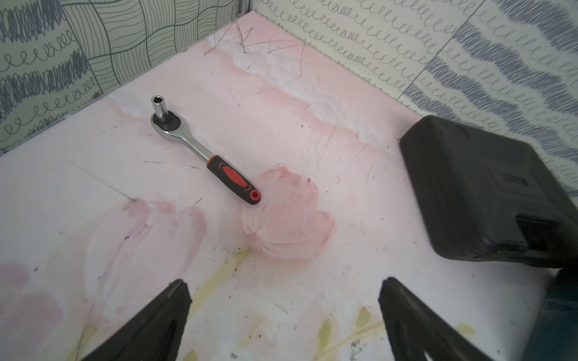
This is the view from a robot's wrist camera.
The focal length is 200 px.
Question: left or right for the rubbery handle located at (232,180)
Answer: left

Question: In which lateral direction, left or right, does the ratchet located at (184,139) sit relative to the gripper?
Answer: left

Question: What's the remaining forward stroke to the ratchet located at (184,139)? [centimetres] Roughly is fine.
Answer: approx. 16 centimetres

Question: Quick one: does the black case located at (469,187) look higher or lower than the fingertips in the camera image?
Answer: higher

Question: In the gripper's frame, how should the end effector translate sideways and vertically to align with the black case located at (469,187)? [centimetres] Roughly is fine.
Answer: right: 22 centimetres, then down: 3 centimetres

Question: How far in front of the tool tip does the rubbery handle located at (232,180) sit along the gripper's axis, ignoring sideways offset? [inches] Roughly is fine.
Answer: approx. 5 inches

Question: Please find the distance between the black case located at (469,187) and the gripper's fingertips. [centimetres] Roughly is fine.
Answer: approx. 27 centimetres

